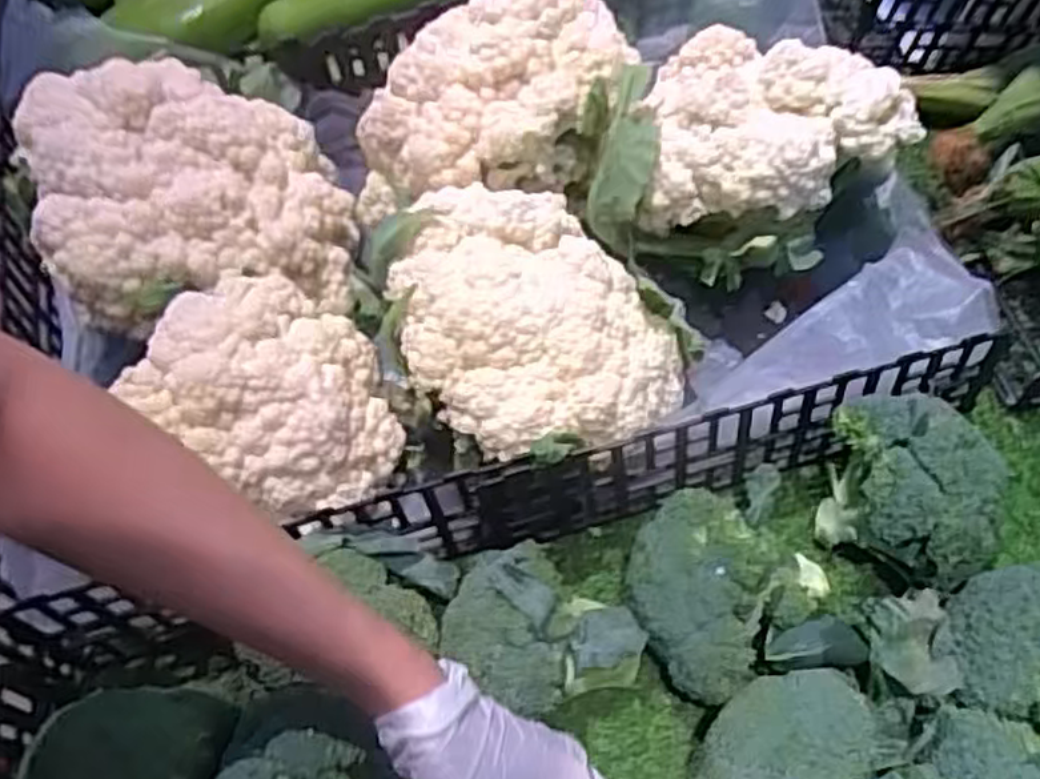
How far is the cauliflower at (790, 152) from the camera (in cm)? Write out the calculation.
Edge pixels: (655, 134), (924, 134)
Physical span ≈ 20.0 cm
Span in pixels = 924 - 655 = 269 px
Focal length ≈ 920 px
Distance from the camera = focal length × physical span / span in pixels = 920 × 20.0 / 269 = 68.4 cm
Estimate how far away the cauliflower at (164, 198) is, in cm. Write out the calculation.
Edge pixels: (30, 218), (357, 218)
Physical span ≈ 24.6 cm
Span in pixels = 357 - 30 = 327 px
Distance from the camera = focal length × physical span / span in pixels = 920 × 24.6 / 327 = 69.2 cm
